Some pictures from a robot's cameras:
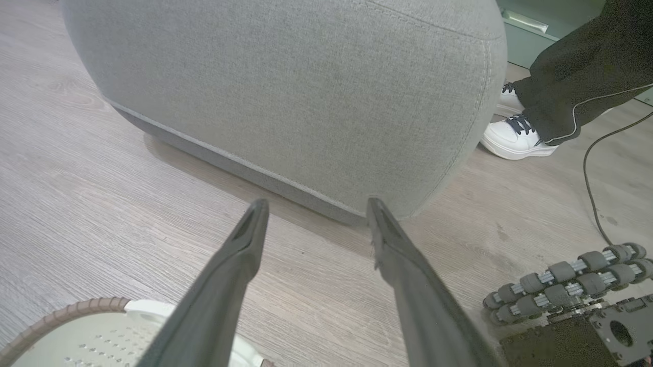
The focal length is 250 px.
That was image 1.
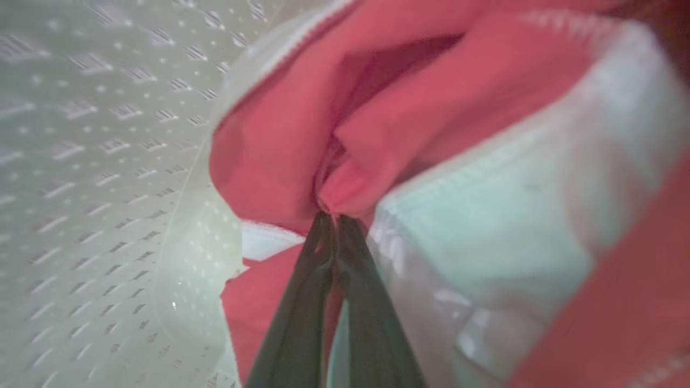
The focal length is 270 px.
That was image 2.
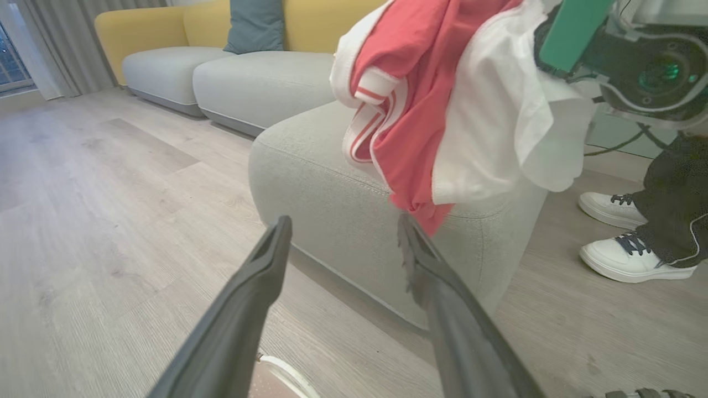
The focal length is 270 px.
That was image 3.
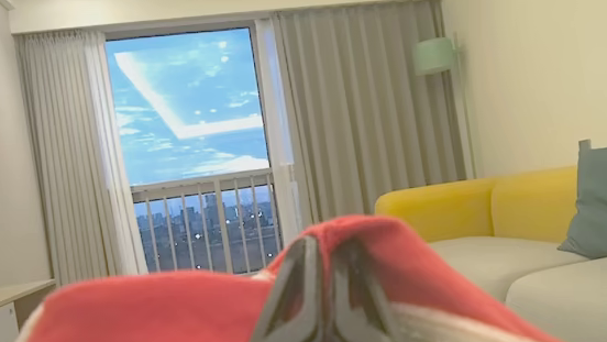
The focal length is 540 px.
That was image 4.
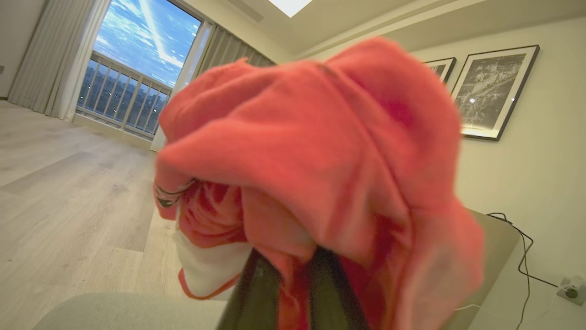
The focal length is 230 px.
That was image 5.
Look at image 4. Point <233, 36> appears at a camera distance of three hundred ninety-seven centimetres.
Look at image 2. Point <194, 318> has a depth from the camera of fifteen centimetres.
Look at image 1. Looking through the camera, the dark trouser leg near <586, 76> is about fifty-five centimetres away.
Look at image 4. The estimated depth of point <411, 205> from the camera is two hundred ninety-one centimetres.
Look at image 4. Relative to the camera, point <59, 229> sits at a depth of three hundred fifty centimetres.
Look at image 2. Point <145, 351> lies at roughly fourteen centimetres from the camera.
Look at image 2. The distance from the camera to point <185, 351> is sixteen centimetres.
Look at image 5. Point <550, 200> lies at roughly one hundred two centimetres from the camera.
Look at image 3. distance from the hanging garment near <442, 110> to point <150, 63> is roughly two hundred twenty-one centimetres
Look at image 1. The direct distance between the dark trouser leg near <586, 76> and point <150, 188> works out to ninety-five centimetres.
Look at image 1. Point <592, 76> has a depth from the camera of fifty-four centimetres.
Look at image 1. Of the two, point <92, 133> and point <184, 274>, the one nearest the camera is point <184, 274>.
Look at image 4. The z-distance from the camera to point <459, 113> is three hundred ninety-three centimetres.
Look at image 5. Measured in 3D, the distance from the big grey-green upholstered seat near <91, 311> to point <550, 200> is one hundred sixty-nine centimetres.
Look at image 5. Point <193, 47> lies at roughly three hundred twenty-two centimetres from the camera.
